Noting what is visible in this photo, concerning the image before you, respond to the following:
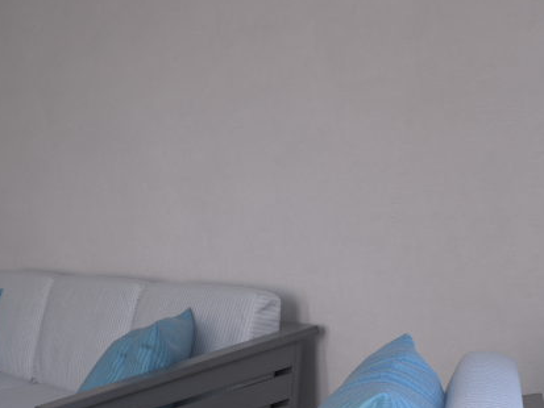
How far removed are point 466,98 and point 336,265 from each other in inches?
26.4

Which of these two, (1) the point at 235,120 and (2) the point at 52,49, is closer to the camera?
(1) the point at 235,120

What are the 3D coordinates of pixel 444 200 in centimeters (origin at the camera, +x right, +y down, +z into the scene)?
(40, -1, 274)

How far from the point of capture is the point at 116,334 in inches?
145

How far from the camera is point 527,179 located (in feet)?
8.27

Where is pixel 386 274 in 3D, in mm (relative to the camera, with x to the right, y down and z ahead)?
(290, 178, 2947)

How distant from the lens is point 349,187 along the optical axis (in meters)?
3.03

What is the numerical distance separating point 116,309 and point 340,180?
1.03 meters

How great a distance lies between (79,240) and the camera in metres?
4.41

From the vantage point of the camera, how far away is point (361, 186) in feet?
9.81

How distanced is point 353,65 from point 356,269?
1.71ft

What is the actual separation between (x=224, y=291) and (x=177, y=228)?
1.97 feet

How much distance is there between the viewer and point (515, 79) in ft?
8.27

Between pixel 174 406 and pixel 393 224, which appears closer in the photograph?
pixel 393 224

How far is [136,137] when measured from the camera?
155 inches

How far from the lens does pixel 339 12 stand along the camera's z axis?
9.79 feet

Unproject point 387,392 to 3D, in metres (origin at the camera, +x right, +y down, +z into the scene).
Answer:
(0.15, 0.25, 1.52)

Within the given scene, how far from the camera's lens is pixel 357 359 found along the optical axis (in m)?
3.09

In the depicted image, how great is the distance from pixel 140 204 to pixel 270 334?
103 centimetres

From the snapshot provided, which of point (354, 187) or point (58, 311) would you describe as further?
point (58, 311)

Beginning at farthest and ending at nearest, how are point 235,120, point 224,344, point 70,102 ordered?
1. point 70,102
2. point 235,120
3. point 224,344

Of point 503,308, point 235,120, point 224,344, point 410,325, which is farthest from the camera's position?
point 235,120

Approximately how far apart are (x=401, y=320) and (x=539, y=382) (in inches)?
18.3
